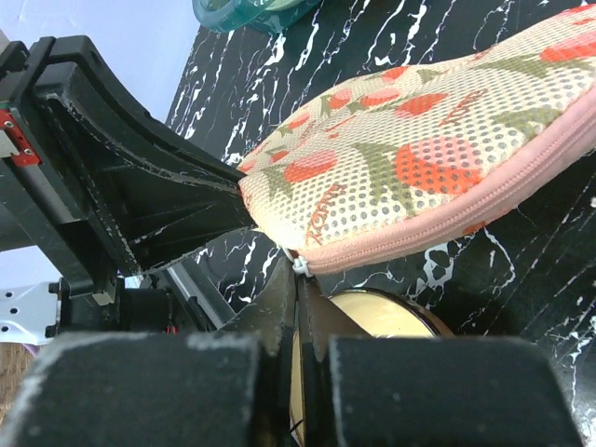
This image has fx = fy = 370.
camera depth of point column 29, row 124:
113 millimetres
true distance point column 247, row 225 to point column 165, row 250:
44 millimetres
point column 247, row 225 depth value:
197 millimetres
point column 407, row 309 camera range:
210 millimetres
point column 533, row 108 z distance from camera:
109 millimetres
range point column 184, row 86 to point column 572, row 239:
571 millimetres
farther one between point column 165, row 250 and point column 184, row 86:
Point column 184, row 86
